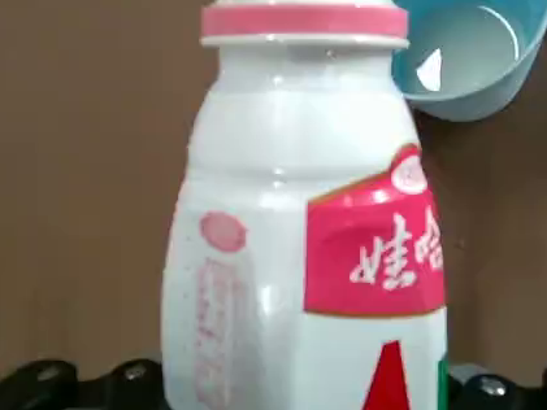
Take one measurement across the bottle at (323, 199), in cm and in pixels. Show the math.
Actual size ≈ 4.8 cm
Edge pixels: (178, 199), (433, 199)
Size in the image = 433 - 178 = 255 px
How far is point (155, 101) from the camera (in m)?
0.311
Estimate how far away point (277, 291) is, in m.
0.084
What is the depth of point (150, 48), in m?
0.319
